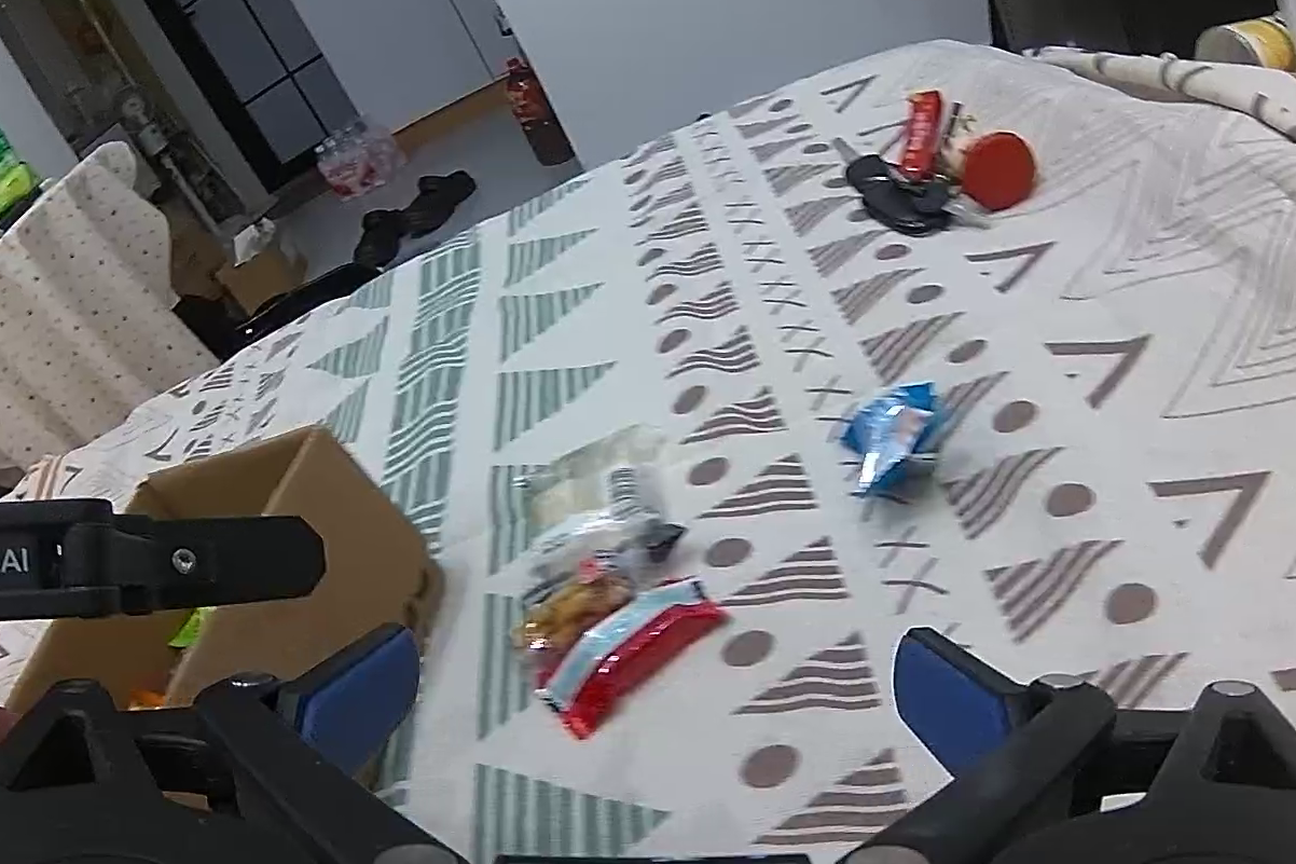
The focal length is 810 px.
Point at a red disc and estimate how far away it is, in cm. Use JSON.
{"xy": [1000, 170], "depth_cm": 37.8}
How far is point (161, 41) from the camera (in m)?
2.617
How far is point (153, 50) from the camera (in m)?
2.634
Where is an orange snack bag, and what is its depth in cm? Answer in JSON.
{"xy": [573, 593], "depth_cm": 29.6}
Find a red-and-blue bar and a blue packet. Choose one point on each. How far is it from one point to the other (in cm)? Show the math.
Red-and-blue bar: pixel (632, 642), depth ≈ 27.8 cm
Blue packet: pixel (896, 432), depth ≈ 28.4 cm
Offset across the image ≈ 12.1 cm
Depth offset = 28.4 - 27.8 = 0.6 cm
Total distance = √(offset across the image² + depth offset²) = √(12.1² + 0.6²) = 12.1 cm
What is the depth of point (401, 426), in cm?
49.0
